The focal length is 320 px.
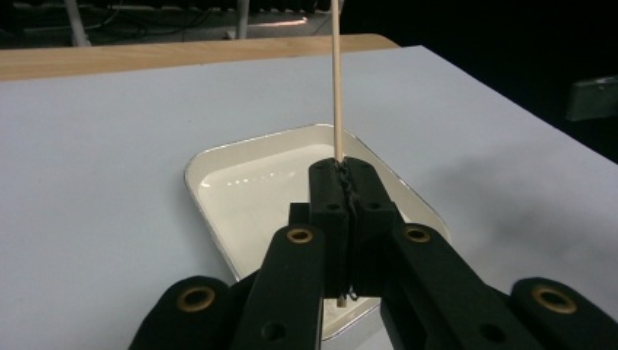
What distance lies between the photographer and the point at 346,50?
0.493 metres

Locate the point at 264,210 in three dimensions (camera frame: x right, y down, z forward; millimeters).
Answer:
(-31, 25, 223)

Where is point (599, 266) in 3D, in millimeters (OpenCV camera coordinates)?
(242, 75, 262)

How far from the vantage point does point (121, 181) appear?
216 millimetres

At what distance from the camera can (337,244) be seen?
78mm

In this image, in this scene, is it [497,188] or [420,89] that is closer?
[497,188]

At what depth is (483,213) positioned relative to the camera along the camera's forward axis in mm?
276

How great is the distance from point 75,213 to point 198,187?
0.074 m

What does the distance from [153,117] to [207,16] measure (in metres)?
1.944

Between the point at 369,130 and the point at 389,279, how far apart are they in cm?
26.5

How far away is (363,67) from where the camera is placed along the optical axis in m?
0.436

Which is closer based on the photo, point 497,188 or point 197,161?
point 197,161

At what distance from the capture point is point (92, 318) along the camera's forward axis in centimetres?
15.4

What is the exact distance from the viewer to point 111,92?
28.0 cm

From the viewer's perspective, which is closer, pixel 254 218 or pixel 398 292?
pixel 398 292

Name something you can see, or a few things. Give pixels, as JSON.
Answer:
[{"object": "thin wooden skewer", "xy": [335, 75]}]

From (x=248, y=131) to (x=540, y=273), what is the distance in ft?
0.860

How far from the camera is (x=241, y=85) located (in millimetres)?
335
